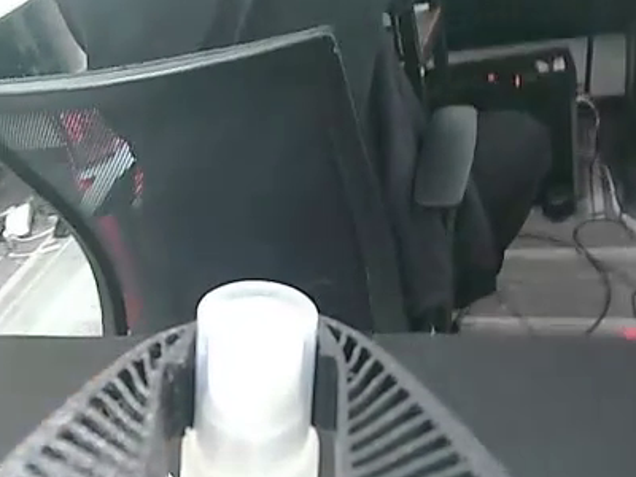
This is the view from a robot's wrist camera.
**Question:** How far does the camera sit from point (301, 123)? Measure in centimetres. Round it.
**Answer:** 68 cm

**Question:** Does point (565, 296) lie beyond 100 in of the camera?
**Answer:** No

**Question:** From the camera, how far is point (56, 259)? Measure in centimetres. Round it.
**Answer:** 218 cm

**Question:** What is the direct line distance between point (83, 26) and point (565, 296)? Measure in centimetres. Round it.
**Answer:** 116 cm

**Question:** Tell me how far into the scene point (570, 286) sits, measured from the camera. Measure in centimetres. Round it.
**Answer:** 154 cm

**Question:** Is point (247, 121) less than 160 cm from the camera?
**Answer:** Yes

